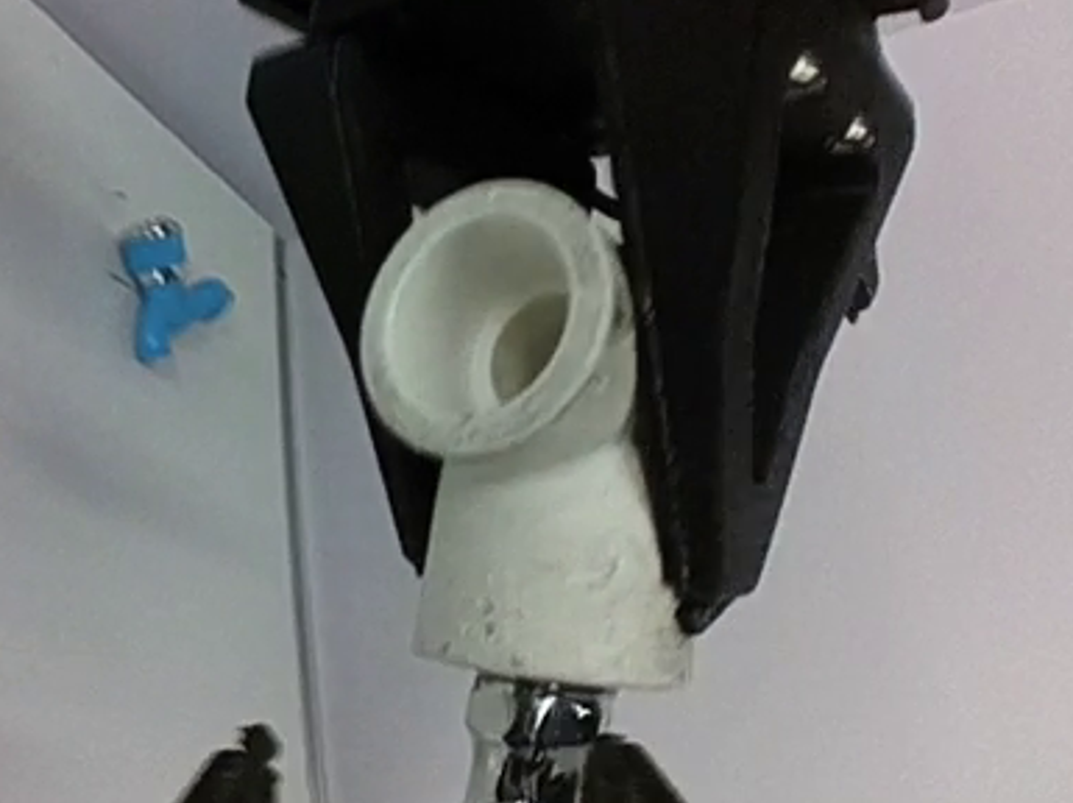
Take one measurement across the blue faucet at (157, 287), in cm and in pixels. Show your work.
Physical size ≈ 6.9 cm
Endpoints: (122, 240), (187, 327)
Apparent size = √((187 - 122)² + (327 - 240)²) = 109 px
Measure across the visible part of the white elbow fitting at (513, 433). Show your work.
Physical size ≈ 5.9 cm
Endpoints: (471, 189), (556, 680)
Apparent size = √((556 - 471)² + (680 - 189)²) = 498 px
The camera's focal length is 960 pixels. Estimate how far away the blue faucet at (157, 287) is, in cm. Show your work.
Depth = focal length × physical size / apparent size = 960 × 6.9 / 109 = 60.8 cm
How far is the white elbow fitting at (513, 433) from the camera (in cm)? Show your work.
Depth = focal length × physical size / apparent size = 960 × 5.9 / 498 = 11.4 cm
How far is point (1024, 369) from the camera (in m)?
0.553
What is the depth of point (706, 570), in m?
0.107
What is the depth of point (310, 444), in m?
0.745
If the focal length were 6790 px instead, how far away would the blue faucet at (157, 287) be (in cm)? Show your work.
Depth = focal length × physical size / apparent size = 6790 × 6.9 / 109 = 429.8 cm
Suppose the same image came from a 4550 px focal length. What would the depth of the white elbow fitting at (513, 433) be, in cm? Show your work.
Depth = focal length × physical size / apparent size = 4550 × 5.9 / 498 = 53.9 cm
